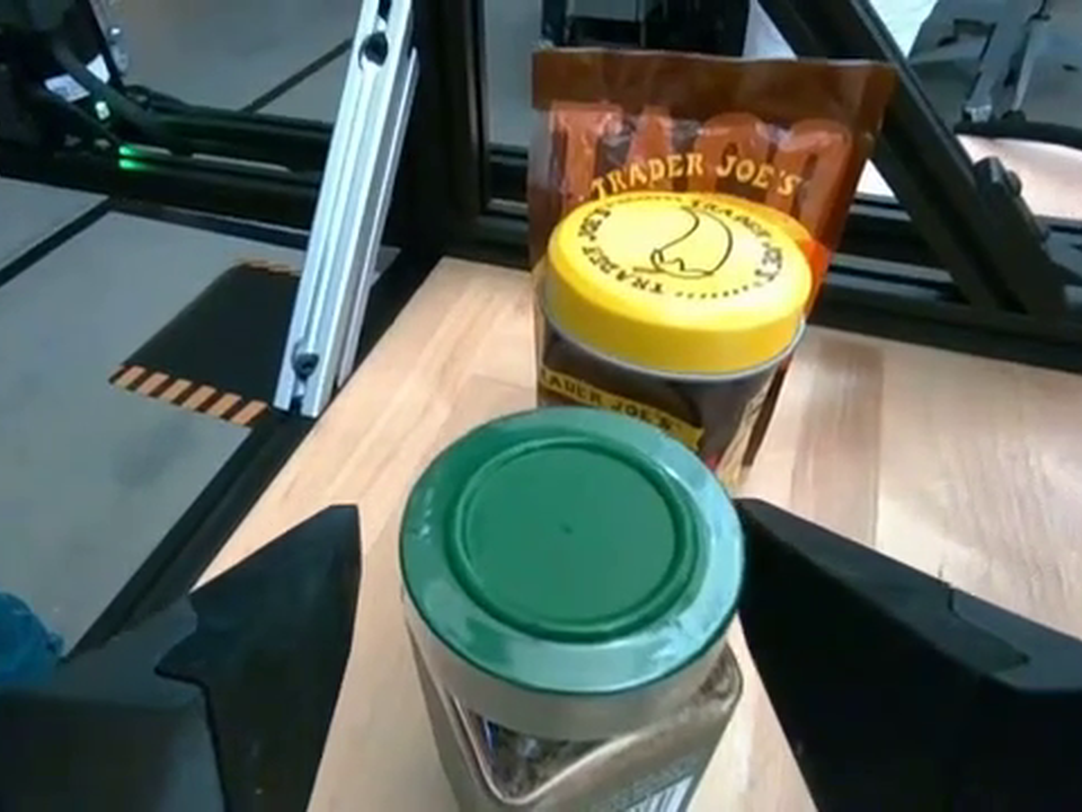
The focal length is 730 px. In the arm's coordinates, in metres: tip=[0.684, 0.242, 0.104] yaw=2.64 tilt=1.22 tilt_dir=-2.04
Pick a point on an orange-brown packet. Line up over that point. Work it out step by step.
Orange-brown packet: pixel (711, 125)
Spot straight below the gripper: (541, 533)
Offset right in the image ≈ 0.048 m
Offset up in the image ≈ 0.103 m
Image right, in the arm's axes = (cos(yaw), sin(yaw)) = (cos(2.64), sin(2.64)) = (-0.877, 0.481)
Image up, in the arm's axes = (-sin(yaw), cos(yaw)) = (-0.481, -0.877)
Move = offset right × image right + offset up × image up = 0.048 × (-0.877, 0.481) + 0.103 × (-0.481, -0.877) = (-0.092, -0.067) m
New position = tip + move = (0.684, 0.242) + (-0.092, -0.067) = (0.592, 0.175) m
Length of the move = √((-0.092)² + (-0.067)²) = 0.114 m
Lined up before the move (within 0.02 m)? 0.114 ≥ 0.02, so no
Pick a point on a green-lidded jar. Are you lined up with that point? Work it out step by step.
Green-lidded jar: pixel (569, 562)
Spot straight below the gripper: (541, 533)
Offset right in the image ≈ 0.003 m
Offset up in the image ≈ -0.014 m
Image right, in the arm's axes = (cos(yaw), sin(yaw)) = (cos(2.64), sin(2.64)) = (-0.877, 0.481)
Image up, in the arm's axes = (-sin(yaw), cos(yaw)) = (-0.481, -0.877)
Move = offset right × image right + offset up × image up = 0.003 × (-0.877, 0.481) + (-0.014) × (-0.481, -0.877) = (0.004, 0.014) m
New position = tip + move = (0.684, 0.242) + (0.004, 0.014) = (0.688, 0.256) m
Length of the move = √(0.004² + 0.014²) = 0.015 m
Lined up (within 0.02 m)? 0.015 < 0.02, so yes
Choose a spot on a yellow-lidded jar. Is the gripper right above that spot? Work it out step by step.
Yellow-lidded jar: pixel (675, 285)
Spot straight below the gripper: (541, 533)
Offset right in the image ≈ 0.026 m
Offset up in the image ≈ 0.037 m
Image right, in the arm's axes = (cos(yaw), sin(yaw)) = (cos(2.64), sin(2.64)) = (-0.877, 0.481)
Image up, in the arm's axes = (-sin(yaw), cos(yaw)) = (-0.481, -0.877)
Move = offset right × image right + offset up × image up = 0.026 × (-0.877, 0.481) + 0.037 × (-0.481, -0.877) = (-0.041, -0.020) m
New position = tip + move = (0.684, 0.242) + (-0.041, -0.020) = (0.643, 0.222) m
Length of the move = √((-0.041)² + (-0.020)²) = 0.046 m
Lined up (within 0.02 m)? 0.046 ≥ 0.02, so no
